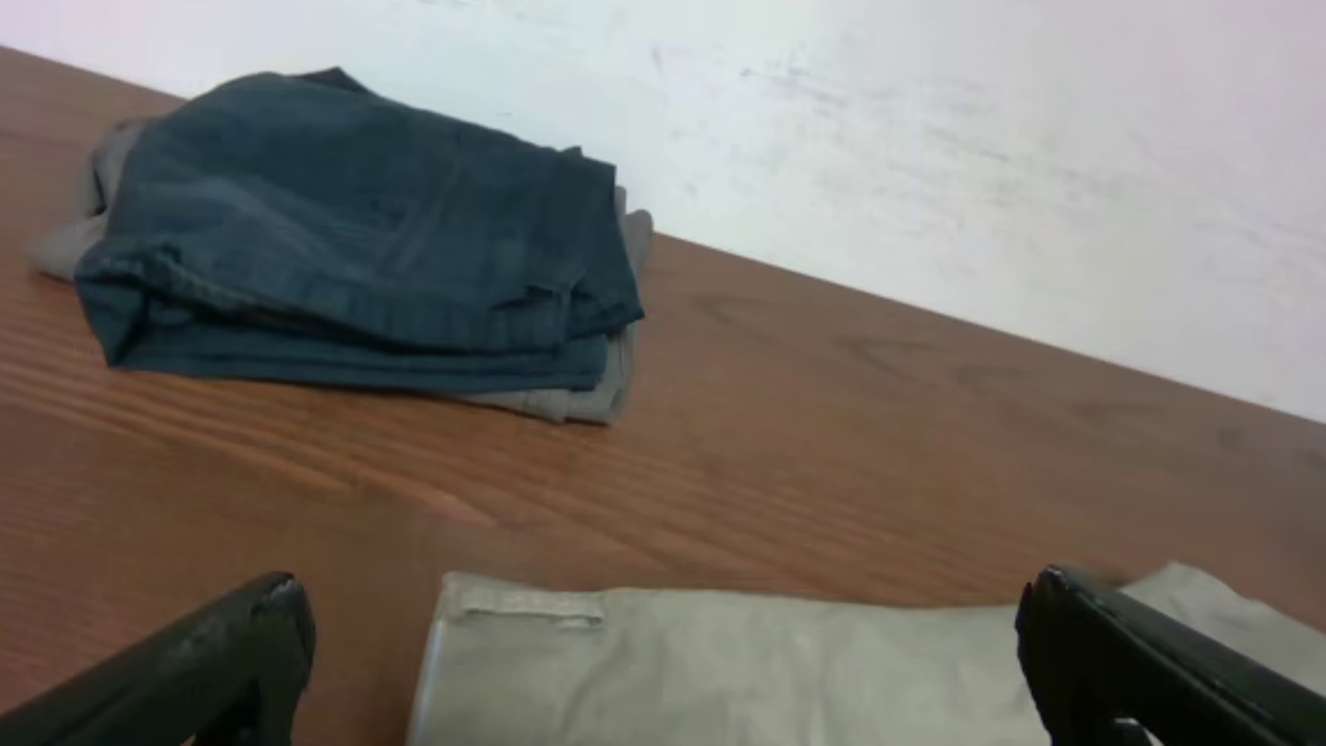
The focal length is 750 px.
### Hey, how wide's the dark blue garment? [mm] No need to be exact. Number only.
257

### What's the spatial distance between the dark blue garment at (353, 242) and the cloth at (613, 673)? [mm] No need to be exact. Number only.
249

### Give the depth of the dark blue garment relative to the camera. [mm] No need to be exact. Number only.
382

